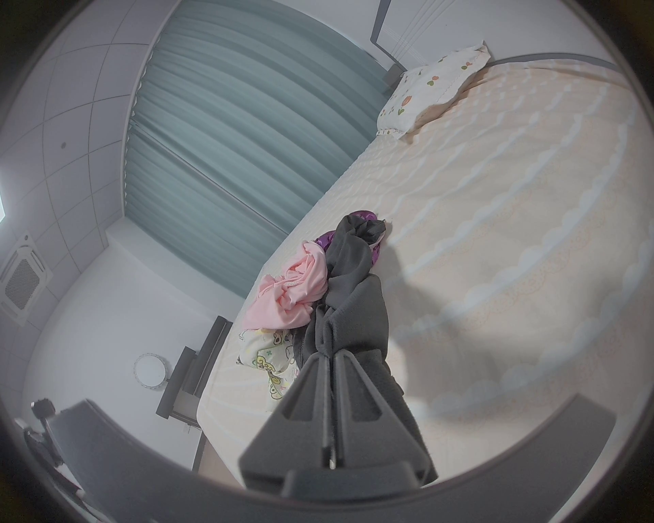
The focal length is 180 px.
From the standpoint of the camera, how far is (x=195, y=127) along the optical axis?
45.67 inches

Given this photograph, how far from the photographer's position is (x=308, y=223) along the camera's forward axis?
1.02 m

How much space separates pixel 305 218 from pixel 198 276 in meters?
2.26

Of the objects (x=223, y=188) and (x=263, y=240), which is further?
(x=263, y=240)

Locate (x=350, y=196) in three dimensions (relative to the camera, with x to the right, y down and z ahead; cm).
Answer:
(8.7, -23.7, 61.2)

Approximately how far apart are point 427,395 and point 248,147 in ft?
5.96

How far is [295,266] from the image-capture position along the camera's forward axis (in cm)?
37.6

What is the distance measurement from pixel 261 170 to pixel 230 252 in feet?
3.94

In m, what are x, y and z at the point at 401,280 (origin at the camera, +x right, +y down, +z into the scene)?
(0.095, 0.023, 0.212)

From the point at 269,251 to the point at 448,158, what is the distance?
203.6 cm

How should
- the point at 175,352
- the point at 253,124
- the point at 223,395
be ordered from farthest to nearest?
the point at 175,352 > the point at 253,124 > the point at 223,395

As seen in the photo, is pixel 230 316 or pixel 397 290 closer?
pixel 397 290

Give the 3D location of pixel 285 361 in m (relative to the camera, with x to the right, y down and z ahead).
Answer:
(-0.067, 0.163, 0.260)

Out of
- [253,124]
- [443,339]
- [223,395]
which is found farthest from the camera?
[253,124]

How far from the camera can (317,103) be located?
3.503 feet

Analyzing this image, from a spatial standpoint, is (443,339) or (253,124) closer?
(443,339)

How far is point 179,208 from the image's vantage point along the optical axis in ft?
5.76

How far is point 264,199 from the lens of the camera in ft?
5.39

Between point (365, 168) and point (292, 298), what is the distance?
63.8 centimetres

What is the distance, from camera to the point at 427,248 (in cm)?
20.1

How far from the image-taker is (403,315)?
18.0 centimetres

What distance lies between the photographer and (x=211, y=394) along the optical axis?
66.4 centimetres

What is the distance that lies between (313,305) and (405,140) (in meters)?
0.56
